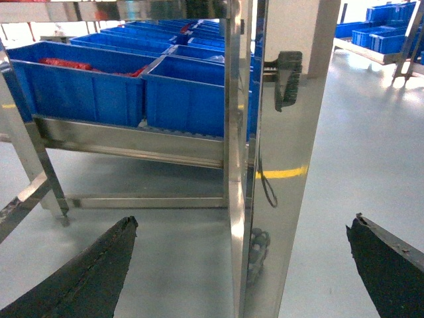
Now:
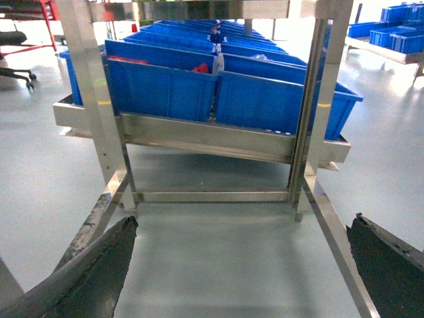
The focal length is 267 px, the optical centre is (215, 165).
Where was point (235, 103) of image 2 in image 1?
[164, 106]
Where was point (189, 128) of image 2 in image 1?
[116, 132]
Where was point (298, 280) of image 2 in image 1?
[215, 291]
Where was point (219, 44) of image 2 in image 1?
[177, 45]
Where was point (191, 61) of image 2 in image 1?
[134, 63]
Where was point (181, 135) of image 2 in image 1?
[108, 140]
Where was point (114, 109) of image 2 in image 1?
[21, 113]
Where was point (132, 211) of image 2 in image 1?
[61, 218]
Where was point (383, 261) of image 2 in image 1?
on the gripper
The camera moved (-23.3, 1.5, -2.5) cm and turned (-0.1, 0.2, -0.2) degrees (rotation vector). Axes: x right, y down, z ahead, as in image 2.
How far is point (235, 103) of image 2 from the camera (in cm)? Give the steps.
Match in image 1: (164, 106)
Lens distortion: small
Corrected for the turn = (164, 106) rotated by (0.1, -0.2, 0.2) degrees = (163, 105)
Parallax in x = 163 - 235 = -72 px
Pixels from centre = 163 - 215 = -52 px
Depth = (focal length × move right - pixels from centre × move ahead) / parallax = (267 × (-23.3) - (-52) × (-2.5)) / (-72) = (-6221.1 - 130) / (-72) = -6351.1 / (-72) = 88.2 cm
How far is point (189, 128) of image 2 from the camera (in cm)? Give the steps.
Match in image 1: (116, 132)
Lens distortion: small
Corrected for the turn = (116, 132) rotated by (0.1, -0.2, 0.2) degrees = (115, 131)
Parallax in x = 115 - 189 = -74 px
Pixels from centre = 115 - 215 = -100 px
Depth = (focal length × move right - pixels from centre × move ahead) / parallax = (267 × (-23.3) - (-100) × (-2.5)) / (-74) = (-6221.1 - 250) / (-74) = -6471.1 / (-74) = 87.4 cm
